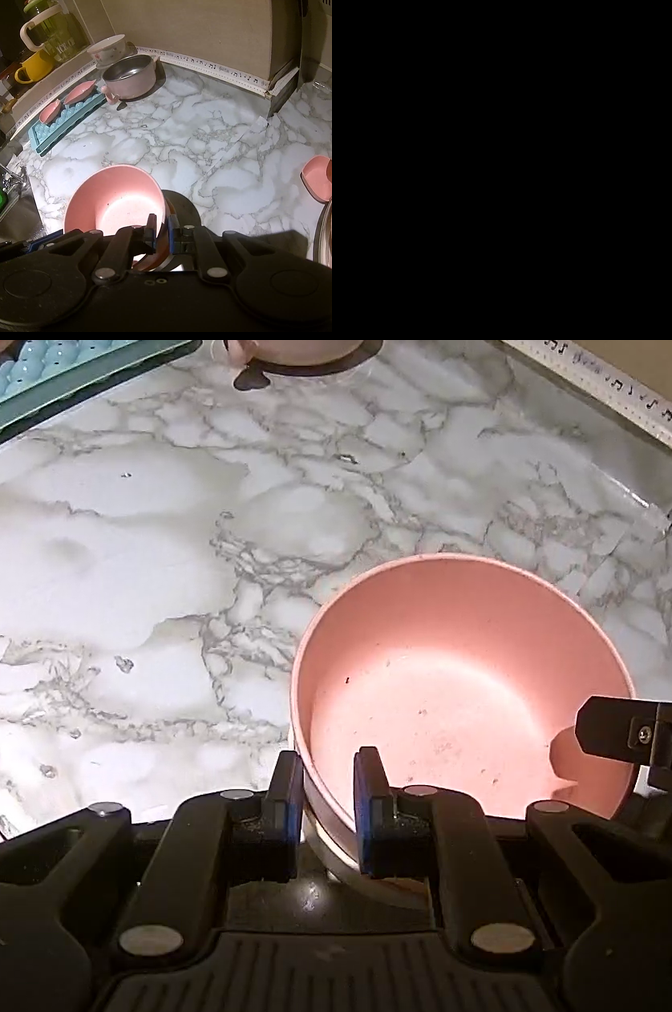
[request] How much larger is the depth of the blue ice tray located at (28, 384) than that of the large pink bowl located at (454, 678), in millimetres?
[reply] about 106 mm
[request] How much larger is the depth of the point at (74, 520) than that of the point at (577, 719), in millimetres?
[reply] about 126 mm
[request] How much larger is the depth of the point at (639, 645) than that of the point at (32, 690), in millimetres?
[reply] about 58 mm
[request] How much larger is the depth of the point at (137, 405) than that of the point at (107, 787), in millimetres?
[reply] about 122 mm
[request] Estimate the distance that separates the blue ice tray located at (28, 384) and the large pink bowl located at (454, 678). Answer in millimetres.
[reply] about 336 mm
